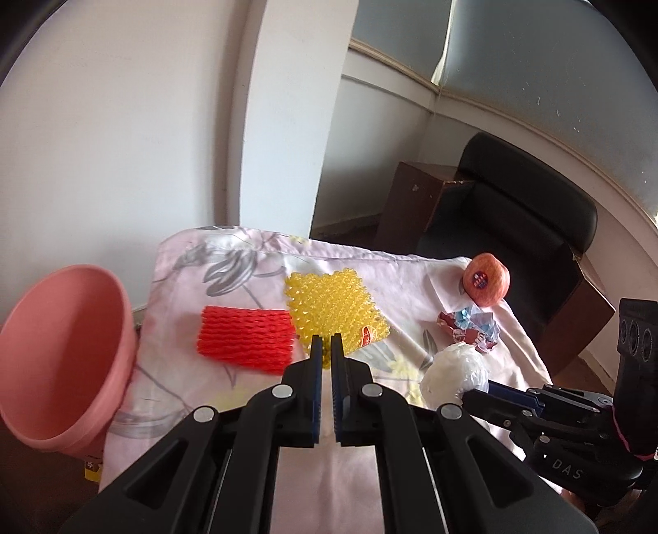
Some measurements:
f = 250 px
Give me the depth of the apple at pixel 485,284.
12.6 in
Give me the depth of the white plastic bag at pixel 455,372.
5.8 in
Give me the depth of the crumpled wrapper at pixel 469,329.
10.1 in
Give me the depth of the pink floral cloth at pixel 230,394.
7.4 in
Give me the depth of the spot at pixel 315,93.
21.6 in
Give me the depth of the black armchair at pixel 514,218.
35.9 in
